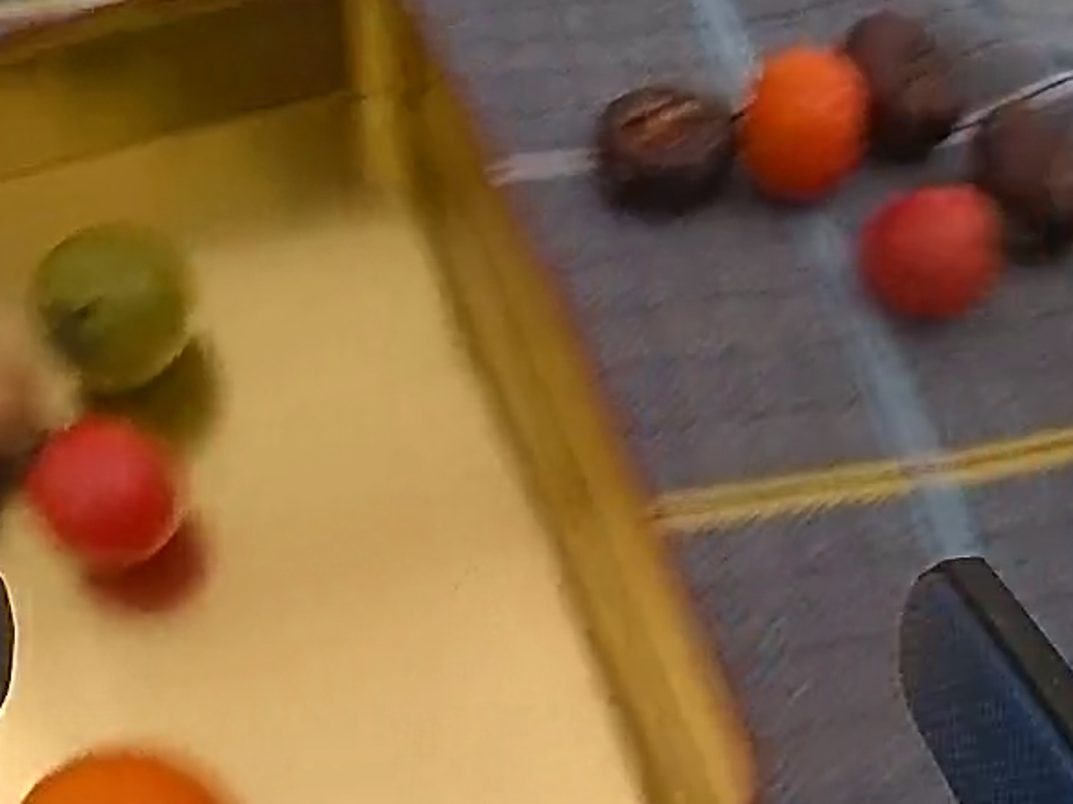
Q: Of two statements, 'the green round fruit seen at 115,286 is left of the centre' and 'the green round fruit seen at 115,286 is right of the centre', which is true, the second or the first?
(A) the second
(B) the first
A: B
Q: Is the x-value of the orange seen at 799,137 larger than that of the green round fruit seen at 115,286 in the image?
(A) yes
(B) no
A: A
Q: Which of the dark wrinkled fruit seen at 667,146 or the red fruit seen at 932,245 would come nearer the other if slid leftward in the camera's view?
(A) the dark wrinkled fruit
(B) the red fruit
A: B
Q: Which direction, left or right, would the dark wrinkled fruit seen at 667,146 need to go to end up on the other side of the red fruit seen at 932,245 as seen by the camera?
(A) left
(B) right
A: B
